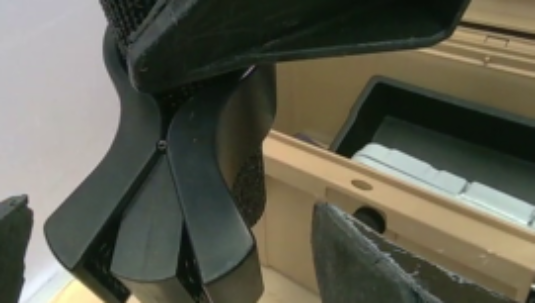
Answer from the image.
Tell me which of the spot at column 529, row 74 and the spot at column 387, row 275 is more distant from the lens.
spot at column 529, row 74
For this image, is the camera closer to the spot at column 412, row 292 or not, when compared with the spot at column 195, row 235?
Yes.
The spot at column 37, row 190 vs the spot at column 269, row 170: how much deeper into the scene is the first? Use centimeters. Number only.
8.7
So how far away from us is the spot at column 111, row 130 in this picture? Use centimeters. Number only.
54.3
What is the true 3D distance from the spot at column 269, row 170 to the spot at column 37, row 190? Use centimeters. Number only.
23.7
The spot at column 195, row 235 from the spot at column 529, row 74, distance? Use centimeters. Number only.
42.8
